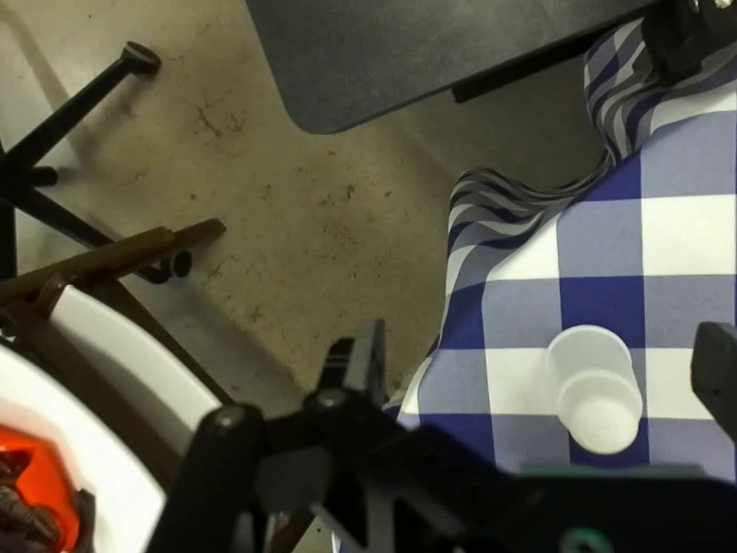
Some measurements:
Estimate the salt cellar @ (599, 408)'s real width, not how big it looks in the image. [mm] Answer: 44 millimeters
